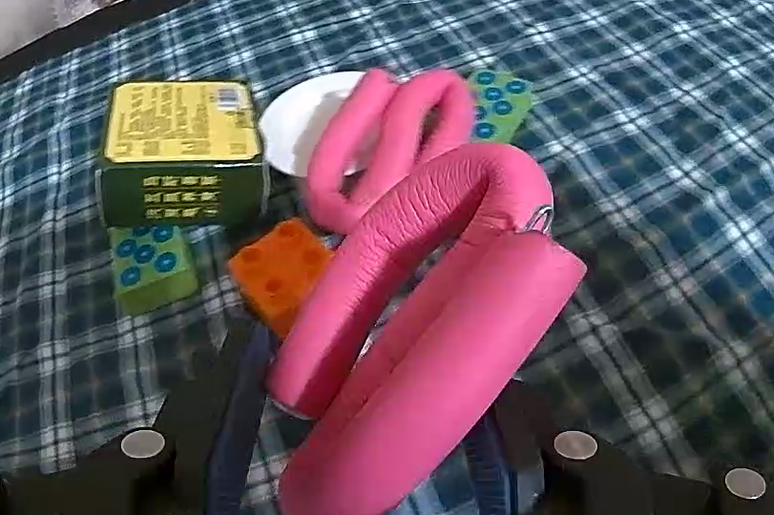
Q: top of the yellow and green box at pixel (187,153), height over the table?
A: 2in
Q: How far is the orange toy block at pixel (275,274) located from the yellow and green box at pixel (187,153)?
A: 2in
